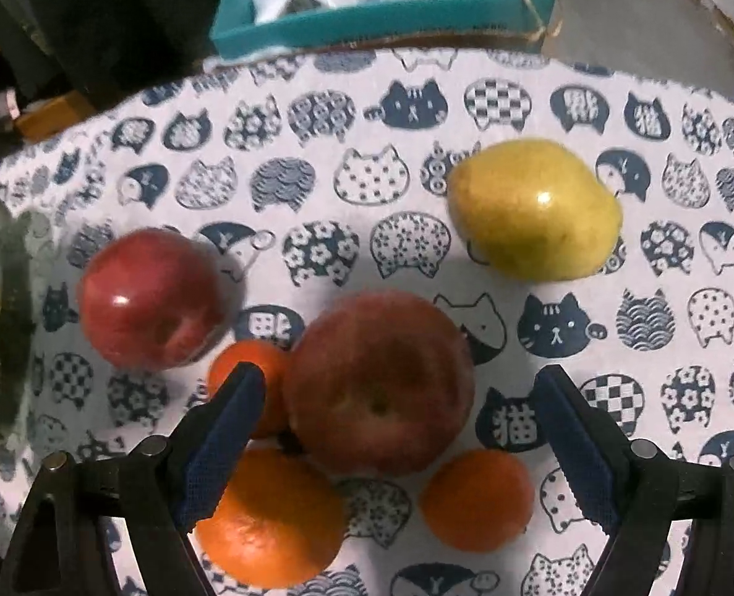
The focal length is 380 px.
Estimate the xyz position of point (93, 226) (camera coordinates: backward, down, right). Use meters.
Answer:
(-0.203, -0.043, -0.184)

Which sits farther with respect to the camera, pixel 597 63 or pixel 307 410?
pixel 597 63

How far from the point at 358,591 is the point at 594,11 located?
4.150 feet

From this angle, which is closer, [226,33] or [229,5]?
[226,33]

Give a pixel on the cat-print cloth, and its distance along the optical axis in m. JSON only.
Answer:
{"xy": [694, 252], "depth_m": 0.164}

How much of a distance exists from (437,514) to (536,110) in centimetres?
21.6

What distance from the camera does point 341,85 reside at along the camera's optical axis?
0.673 feet

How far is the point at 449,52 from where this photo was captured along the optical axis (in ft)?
0.648

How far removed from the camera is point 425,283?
188mm

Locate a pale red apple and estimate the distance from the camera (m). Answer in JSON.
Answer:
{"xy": [379, 363], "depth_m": 0.120}

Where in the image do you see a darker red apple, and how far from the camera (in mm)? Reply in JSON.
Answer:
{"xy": [153, 298], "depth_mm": 139}

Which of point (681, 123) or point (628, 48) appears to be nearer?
point (681, 123)

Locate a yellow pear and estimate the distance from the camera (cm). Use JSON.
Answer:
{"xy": [533, 209], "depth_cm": 13.7}

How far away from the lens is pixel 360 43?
0.307m

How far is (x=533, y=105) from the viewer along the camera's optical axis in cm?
19.0

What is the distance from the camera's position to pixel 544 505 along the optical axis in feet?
0.482

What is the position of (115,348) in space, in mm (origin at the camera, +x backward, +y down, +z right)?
(-139, 24, -109)

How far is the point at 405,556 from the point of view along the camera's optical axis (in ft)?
0.492

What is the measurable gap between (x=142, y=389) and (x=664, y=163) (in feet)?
1.116

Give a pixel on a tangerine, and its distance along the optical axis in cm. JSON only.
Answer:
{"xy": [475, 499], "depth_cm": 12.3}

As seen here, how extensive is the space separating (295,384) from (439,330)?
0.173 ft

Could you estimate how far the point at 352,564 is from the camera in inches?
5.96
